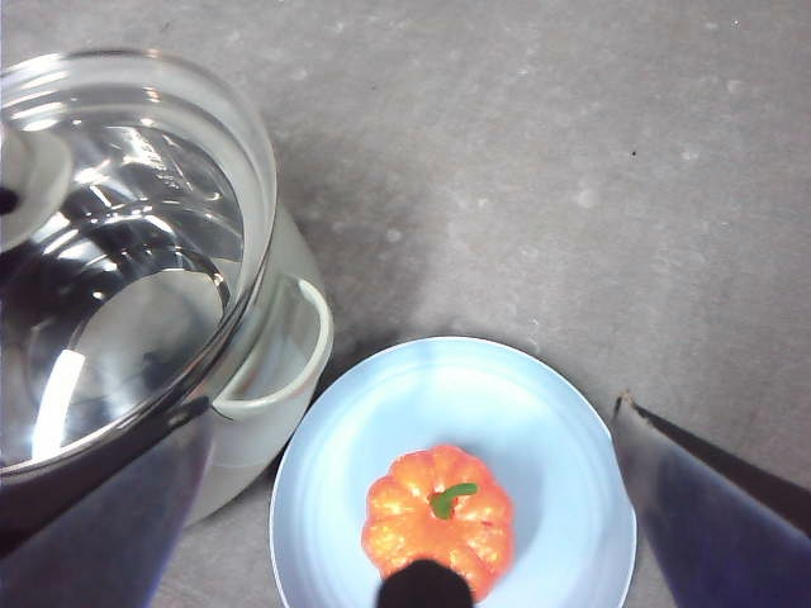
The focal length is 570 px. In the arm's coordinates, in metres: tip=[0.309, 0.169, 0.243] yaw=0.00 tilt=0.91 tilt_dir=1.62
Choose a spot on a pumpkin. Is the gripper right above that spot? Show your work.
Pumpkin: pixel (437, 522)
Going straight down, the gripper lands at: (433, 532)
Gap right in the picture ≈ 0.002 m
Gap up in the picture ≈ 0.004 m
Picture right, in the arm's axes = (cos(yaw), sin(yaw)) = (cos(0.00), sin(0.00)) = (1.000, 0.000)
Picture up, in the arm's axes = (-sin(yaw), cos(yaw)) = (0.000, 1.000)
Move = gap right × picture right + gap up × picture up = 0.002 × (1.000, 0.000) + 0.004 × (0.000, 1.000) = (0.002, 0.004) m
Goal = tip + move = (0.309, 0.169) + (0.002, 0.004) = (0.311, 0.173) m
Length of the move = √(0.002² + 0.004²) = 0.004 m
Lined up (within 0.02 m)? 0.004 < 0.02, so yes
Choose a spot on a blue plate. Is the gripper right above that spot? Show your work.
Blue plate: pixel (558, 443)
Going straight down, the gripper lands at: (433, 532)
Gap right in the picture ≈ 0.074 m
Gap up in the picture ≈ 0.056 m
Picture right, in the arm's axes = (cos(yaw), sin(yaw)) = (cos(0.00), sin(0.00)) = (1.000, 0.000)
Picture up, in the arm's axes = (-sin(yaw), cos(yaw)) = (0.000, 1.000)
Move = gap right × picture right + gap up × picture up = 0.074 × (1.000, 0.000) + 0.056 × (0.000, 1.000) = (0.074, 0.056) m
Goal = tip + move = (0.309, 0.169) + (0.074, 0.056) = (0.383, 0.225) m
Length of the move = √(0.074² + 0.056²) = 0.093 m
Lined up (within 0.02 m)? 0.093 ≥ 0.02, so no
